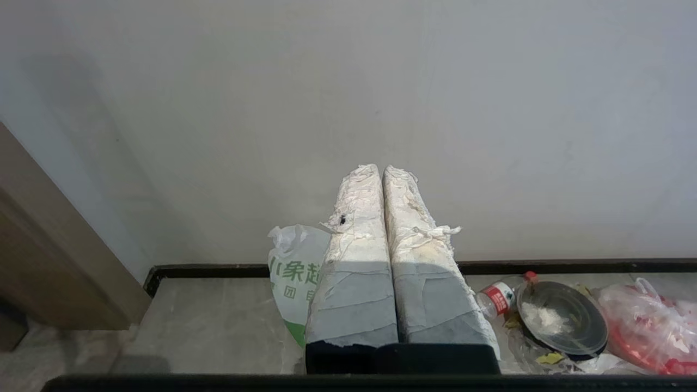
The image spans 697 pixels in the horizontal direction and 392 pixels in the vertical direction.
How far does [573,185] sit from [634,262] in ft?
1.196

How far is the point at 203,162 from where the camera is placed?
0.688 metres

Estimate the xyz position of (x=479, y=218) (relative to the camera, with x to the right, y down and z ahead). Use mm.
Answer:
(290, 44, 778)

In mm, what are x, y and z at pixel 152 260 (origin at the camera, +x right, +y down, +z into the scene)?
(-514, 165, 920)

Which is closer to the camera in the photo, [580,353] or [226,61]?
[226,61]

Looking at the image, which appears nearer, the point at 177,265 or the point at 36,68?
the point at 36,68

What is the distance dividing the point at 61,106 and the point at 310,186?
0.461 m

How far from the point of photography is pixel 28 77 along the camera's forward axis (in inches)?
22.65

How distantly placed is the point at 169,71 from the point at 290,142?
226 millimetres

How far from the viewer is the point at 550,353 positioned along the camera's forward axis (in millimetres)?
680

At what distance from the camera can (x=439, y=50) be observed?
53.2 cm

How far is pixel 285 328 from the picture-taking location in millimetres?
827

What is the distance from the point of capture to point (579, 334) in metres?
0.706

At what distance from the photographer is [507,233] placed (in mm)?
811

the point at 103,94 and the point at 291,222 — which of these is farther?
the point at 291,222

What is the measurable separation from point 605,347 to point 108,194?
3.526ft

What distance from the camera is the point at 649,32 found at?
507mm
